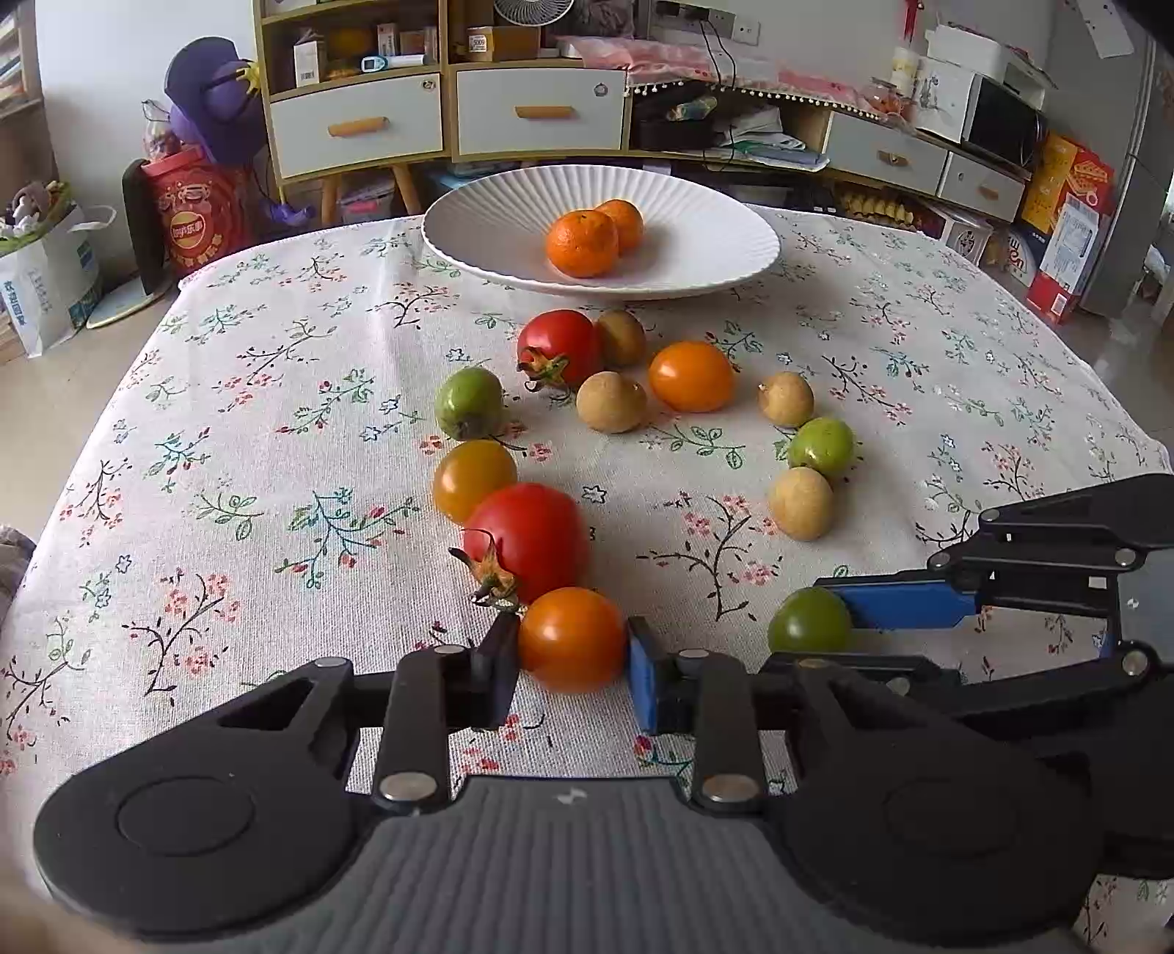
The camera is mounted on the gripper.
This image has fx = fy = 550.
Given the green fruit at <470, 412> and the white ribbed plate, return the one closer to the camera. Tell me briefly. -> Looks like the green fruit.
How broad is the red tomato at <560, 352>? I need it in meters. Tell me briefly. -> That'd be about 0.037 m.
From the camera, how far is the red tomato at <560, 352>? I need it in meters. Tell me briefly. -> Around 0.228 m.
How much distance lies between the green fruit at <470, 412> and the white ribbed plate at <703, 243>, point to point? I need it in meters. Tell me briefly. -> About 0.208 m.
